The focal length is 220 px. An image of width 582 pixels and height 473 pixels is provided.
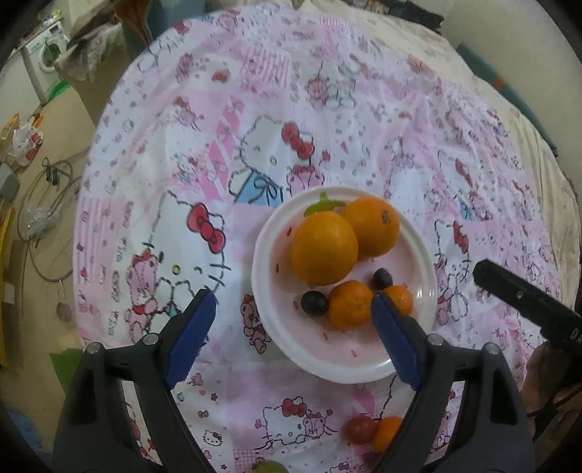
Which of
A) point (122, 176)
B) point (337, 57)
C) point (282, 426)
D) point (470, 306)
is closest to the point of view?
point (282, 426)

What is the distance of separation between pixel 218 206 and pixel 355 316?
6.25 inches

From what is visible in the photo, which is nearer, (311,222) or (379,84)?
(311,222)

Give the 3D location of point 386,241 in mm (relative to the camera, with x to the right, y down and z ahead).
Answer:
(88, 7, 197)

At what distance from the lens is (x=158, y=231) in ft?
0.554

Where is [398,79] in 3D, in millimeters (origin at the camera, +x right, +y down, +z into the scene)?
(227, -329, 357)

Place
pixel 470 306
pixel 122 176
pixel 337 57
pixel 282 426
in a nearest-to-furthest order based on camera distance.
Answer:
pixel 282 426 → pixel 122 176 → pixel 470 306 → pixel 337 57

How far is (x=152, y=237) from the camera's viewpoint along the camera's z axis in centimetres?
16.8

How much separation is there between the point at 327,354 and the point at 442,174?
32.5 centimetres

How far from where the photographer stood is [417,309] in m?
0.204

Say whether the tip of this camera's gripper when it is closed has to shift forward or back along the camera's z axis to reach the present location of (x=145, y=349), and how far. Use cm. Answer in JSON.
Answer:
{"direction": "back", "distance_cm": 7.0}

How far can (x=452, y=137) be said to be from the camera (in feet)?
1.113

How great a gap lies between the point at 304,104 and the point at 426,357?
33.6cm

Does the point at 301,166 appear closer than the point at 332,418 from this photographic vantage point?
No

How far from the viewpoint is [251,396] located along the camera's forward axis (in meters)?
0.150

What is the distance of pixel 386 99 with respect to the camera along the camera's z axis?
35.3 centimetres

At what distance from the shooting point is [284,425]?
14.4 centimetres

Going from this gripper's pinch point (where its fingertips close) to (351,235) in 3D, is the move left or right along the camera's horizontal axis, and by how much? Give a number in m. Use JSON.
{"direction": "right", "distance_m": 0.050}

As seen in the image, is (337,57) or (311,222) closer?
(311,222)

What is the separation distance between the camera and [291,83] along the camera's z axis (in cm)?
31.0

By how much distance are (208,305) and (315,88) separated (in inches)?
14.03

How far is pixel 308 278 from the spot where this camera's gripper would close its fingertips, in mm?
52

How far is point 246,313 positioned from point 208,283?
4.0 cm

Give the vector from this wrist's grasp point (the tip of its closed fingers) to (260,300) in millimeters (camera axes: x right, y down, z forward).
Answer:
(-24, 18, 38)

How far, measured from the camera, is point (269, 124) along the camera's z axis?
26.1cm

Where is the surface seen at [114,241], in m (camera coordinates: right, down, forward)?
(-0.183, 0.008, 0.177)

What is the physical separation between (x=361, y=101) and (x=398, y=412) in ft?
1.444
